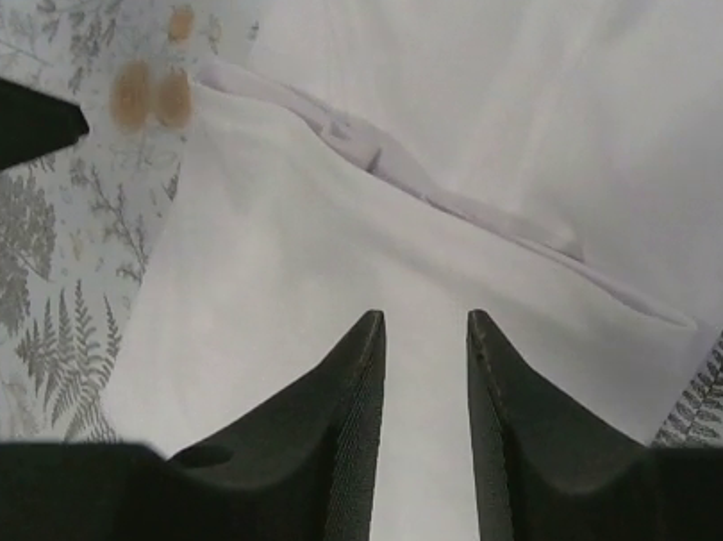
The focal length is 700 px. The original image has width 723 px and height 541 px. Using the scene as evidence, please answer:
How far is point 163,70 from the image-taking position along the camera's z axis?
37.0cm

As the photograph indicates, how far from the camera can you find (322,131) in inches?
11.41

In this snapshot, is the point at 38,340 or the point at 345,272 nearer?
the point at 345,272

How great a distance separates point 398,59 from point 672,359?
148 mm

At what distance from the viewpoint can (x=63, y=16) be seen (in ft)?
1.44

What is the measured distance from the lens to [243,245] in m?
0.33

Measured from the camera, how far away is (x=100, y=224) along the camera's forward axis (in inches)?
16.01

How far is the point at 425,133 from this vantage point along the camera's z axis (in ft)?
0.85

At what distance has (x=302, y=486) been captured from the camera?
0.07 metres

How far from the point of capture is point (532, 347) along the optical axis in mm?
231

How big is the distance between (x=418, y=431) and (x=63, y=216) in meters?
0.28

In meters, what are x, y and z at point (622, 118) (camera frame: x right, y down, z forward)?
(0.081, -0.047, 0.210)

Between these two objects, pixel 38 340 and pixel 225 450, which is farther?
pixel 38 340

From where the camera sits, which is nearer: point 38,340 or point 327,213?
point 327,213

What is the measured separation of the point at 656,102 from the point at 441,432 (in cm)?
13.5

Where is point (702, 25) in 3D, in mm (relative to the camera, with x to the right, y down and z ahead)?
(100, -72, 193)

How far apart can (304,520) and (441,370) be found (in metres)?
0.19

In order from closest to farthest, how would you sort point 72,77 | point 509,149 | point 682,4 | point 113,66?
point 682,4 → point 509,149 → point 113,66 → point 72,77

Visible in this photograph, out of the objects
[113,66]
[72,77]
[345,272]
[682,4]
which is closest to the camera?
[682,4]

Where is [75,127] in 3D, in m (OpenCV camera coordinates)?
(-0.093, -0.047, 0.238)

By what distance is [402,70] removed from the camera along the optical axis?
266 mm

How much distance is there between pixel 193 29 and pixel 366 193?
0.488 ft

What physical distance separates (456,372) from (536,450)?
0.18m
